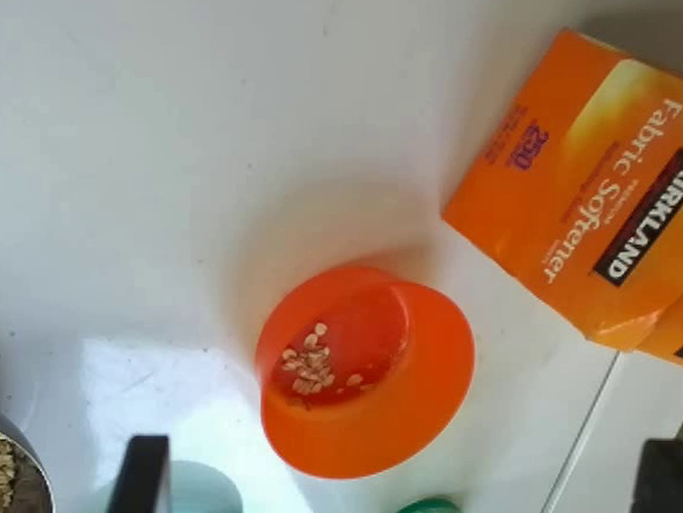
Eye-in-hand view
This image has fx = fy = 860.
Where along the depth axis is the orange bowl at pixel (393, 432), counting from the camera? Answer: Its depth is about 47.6 centimeters.
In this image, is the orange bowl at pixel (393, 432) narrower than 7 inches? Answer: Yes
